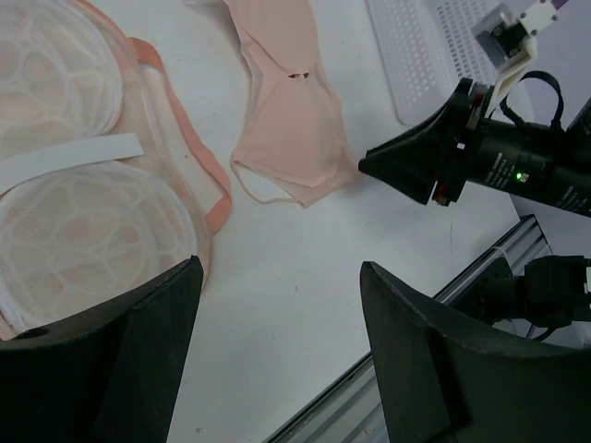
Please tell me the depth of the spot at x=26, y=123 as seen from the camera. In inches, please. 11.5 in, roughly.
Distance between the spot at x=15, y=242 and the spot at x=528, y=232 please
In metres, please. roughly 0.815 m
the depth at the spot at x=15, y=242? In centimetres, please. Around 26.1 cm.
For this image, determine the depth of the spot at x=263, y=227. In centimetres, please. Maybe 39.2 cm.
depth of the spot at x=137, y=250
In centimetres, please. The depth is 31.1 cm.
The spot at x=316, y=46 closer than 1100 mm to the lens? Yes.
